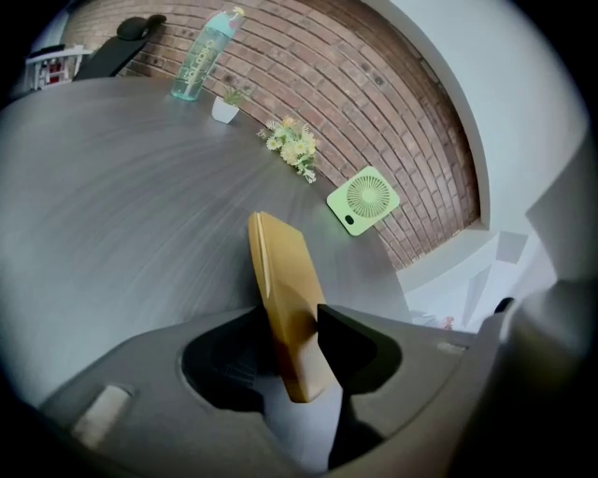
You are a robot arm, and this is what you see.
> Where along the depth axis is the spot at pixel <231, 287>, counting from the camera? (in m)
0.101 meters
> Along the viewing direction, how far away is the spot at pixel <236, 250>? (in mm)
123 millimeters
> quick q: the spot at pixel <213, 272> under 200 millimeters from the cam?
yes
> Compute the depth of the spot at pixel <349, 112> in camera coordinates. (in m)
0.411 meters
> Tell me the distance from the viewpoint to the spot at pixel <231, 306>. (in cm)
9.3 centimeters
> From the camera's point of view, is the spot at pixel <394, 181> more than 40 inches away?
no
